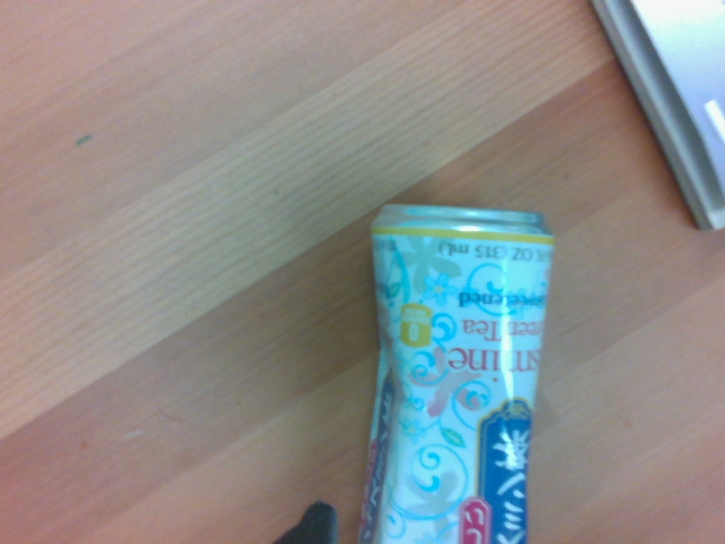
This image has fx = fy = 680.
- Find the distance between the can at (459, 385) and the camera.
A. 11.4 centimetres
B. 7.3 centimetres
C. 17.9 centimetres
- C
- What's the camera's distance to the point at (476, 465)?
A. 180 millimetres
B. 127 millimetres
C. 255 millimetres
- A
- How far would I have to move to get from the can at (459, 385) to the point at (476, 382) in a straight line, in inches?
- 0.2 inches.
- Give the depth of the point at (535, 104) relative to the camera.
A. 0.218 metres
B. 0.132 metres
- A
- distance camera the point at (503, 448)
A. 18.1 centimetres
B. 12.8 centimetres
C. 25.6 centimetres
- A
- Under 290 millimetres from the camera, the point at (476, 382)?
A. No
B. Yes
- B
